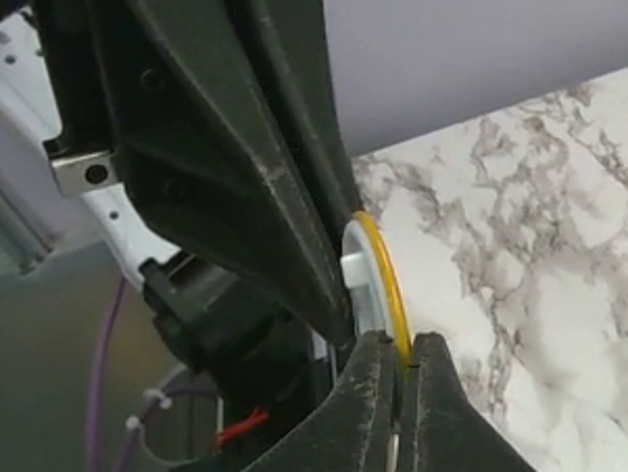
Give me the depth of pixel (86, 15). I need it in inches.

roughly 7.9 inches

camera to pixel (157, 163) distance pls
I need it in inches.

roughly 8.4 inches

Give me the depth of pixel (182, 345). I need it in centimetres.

roughly 53.4 centimetres

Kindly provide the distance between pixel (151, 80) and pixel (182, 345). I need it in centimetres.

roughly 34.7 centimetres

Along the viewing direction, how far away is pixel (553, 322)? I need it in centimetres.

roughly 56.8 centimetres

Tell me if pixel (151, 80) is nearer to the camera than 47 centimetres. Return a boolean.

true

